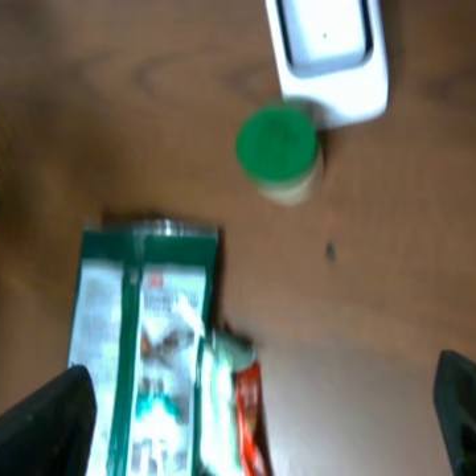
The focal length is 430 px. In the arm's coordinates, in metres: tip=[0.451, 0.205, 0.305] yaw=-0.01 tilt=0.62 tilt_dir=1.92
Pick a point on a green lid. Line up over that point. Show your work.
Green lid: at (277, 138)
Where the gripper would land: (338, 323)
Gap right in the image ≈ -0.039 m
Gap up in the image ≈ 0.146 m
Image right, in the arm's axes = (cos(yaw), sin(yaw)) = (cos(-0.01), sin(-0.01)) = (1.000, -0.010)
Image up, in the arm's axes = (-sin(yaw), cos(yaw)) = (0.010, 1.000)
Move = gap right · image right + gap up · image up = -0.039 · (1.000, -0.010) + 0.146 · (0.010, 1.000) = (-0.038, 0.146) m
New position = tip + move = (0.451, 0.205) + (-0.038, 0.146) = (0.413, 0.351) m
Distance to move = √((-0.038)² + 0.146²) = 0.151 m
Lined up to begin with (within 0.02 m)? 0.151 ≥ 0.02, so no
